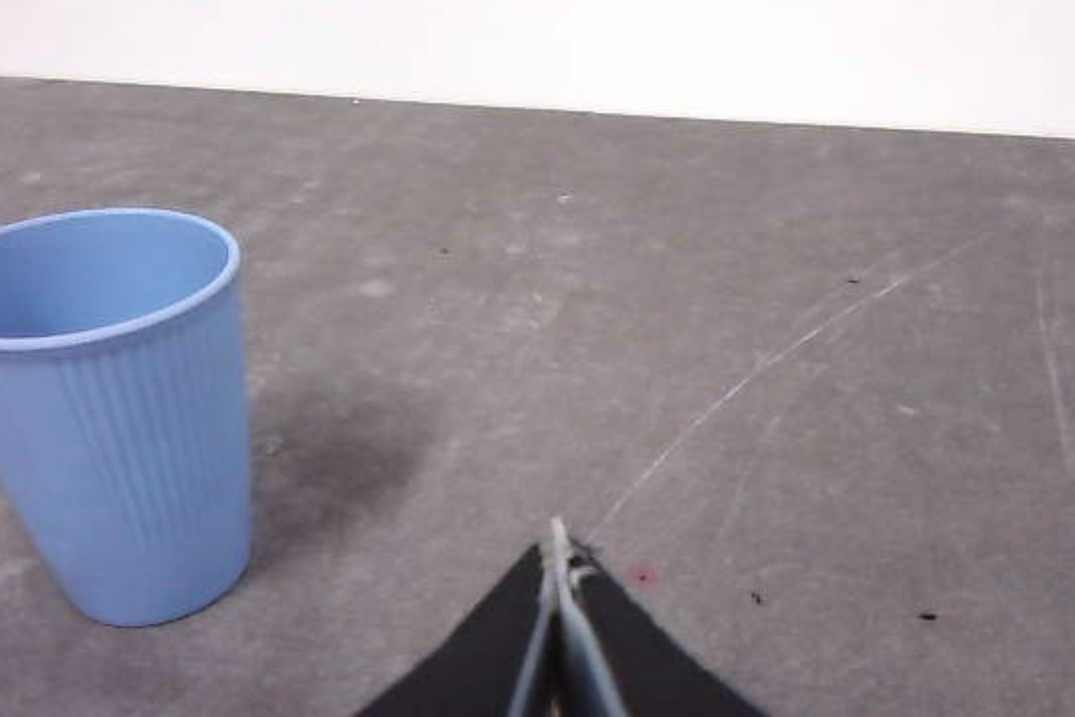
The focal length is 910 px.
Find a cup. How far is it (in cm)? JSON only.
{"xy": [144, 433], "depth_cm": 23.0}
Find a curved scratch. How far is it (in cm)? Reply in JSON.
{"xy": [764, 364], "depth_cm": 41.1}
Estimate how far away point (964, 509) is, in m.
0.33
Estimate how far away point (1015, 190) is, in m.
0.59
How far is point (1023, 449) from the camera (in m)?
0.36
